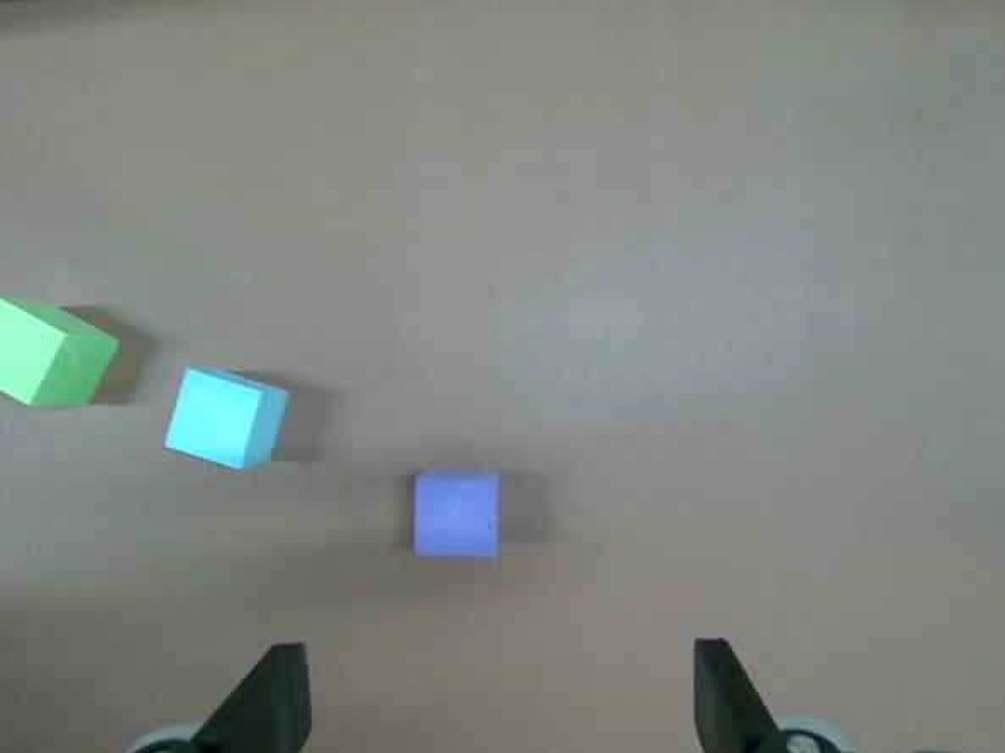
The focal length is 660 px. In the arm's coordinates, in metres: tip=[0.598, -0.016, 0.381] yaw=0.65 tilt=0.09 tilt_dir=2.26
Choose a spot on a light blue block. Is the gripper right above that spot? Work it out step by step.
Light blue block: pixel (227, 418)
Where the gripper would land: (531, 467)
Offset right in the image ≈ -0.223 m
Offset up in the image ≈ 0.045 m
Image right, in the arm's axes = (cos(yaw), sin(yaw)) = (cos(0.65), sin(0.65)) = (0.796, 0.605)
Image up, in the arm's axes = (-sin(yaw), cos(yaw)) = (-0.605, 0.796)
Move = offset right * image right + offset up * image up = -0.223 * (0.796, 0.605) + 0.045 * (-0.605, 0.796) = (-0.205, -0.099) m
Goal = tip + move = (0.598, -0.016) + (-0.205, -0.099) = (0.393, -0.115) m
Distance to move = sqrt((-0.205)^2 + (-0.099)^2) = 0.228 m
Lined up (within 0.02 m)? 0.228 >= 0.02, so no
